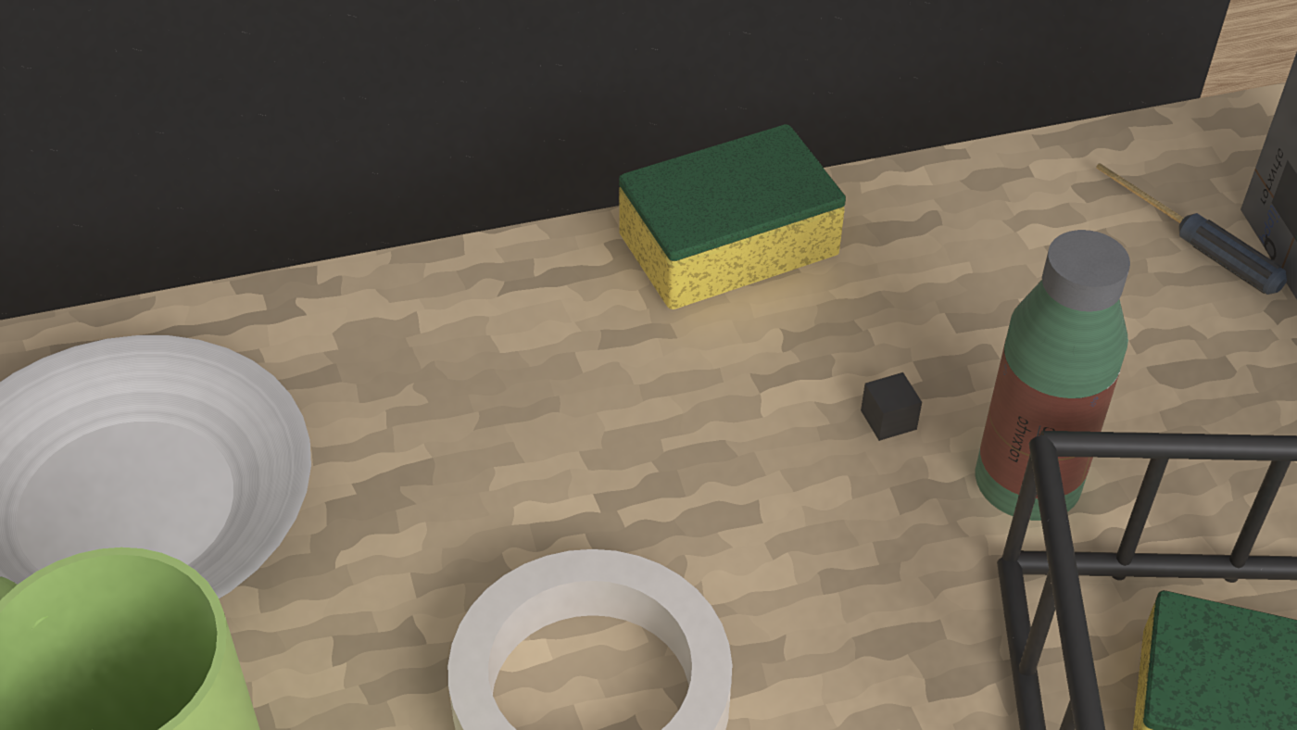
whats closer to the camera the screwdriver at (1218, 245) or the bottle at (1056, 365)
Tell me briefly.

The bottle.

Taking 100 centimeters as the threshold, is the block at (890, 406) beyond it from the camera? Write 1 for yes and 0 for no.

0

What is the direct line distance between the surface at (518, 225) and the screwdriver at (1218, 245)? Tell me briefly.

Around 33 centimeters.

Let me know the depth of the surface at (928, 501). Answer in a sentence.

It's roughly 73 centimeters from the lens.

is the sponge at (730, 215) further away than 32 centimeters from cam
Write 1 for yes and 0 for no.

1

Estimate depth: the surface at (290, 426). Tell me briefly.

Around 73 centimeters.

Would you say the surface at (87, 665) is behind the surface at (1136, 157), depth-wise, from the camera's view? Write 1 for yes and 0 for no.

0

